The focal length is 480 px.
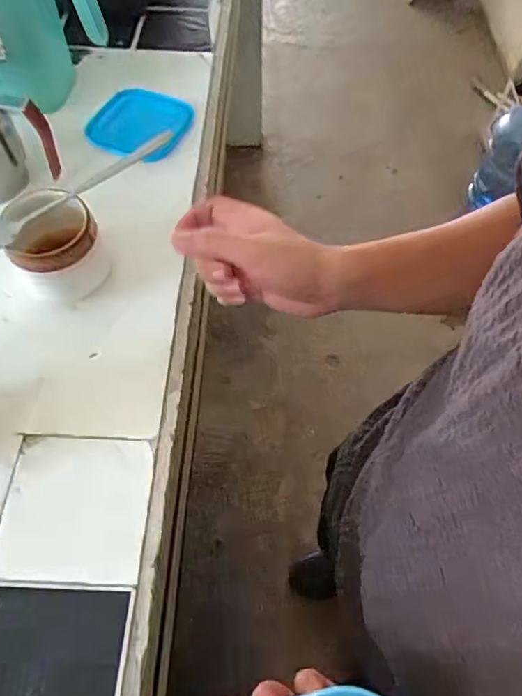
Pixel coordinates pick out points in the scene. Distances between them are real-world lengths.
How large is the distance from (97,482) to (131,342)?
11.6 cm

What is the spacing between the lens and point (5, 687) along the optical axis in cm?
28.5

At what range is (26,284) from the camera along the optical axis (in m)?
0.413

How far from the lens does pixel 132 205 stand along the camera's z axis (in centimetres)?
49.6

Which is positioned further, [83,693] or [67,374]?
[67,374]

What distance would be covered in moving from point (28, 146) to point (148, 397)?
294mm

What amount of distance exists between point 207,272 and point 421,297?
0.562ft

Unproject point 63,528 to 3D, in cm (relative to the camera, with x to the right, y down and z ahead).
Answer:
(-13.5, 12.3, 32.6)

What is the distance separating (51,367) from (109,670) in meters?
0.220

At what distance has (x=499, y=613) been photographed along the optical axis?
21.3 cm

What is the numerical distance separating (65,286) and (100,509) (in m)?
0.195

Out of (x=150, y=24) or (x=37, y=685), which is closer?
(x=37, y=685)

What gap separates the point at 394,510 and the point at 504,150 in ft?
5.585

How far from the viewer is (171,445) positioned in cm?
36.1

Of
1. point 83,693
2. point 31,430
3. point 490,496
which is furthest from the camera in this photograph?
point 31,430

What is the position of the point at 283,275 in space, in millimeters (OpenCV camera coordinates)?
(16, -52, 343)

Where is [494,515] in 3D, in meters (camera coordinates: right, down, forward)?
(0.107, 0.077, 0.217)

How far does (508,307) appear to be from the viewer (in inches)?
8.86

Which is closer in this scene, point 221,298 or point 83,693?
point 83,693

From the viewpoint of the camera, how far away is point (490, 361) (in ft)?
0.745

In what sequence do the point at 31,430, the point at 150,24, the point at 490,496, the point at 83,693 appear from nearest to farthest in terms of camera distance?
1. the point at 490,496
2. the point at 83,693
3. the point at 31,430
4. the point at 150,24

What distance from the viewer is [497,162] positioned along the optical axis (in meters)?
1.664

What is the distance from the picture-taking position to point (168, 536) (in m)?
0.331
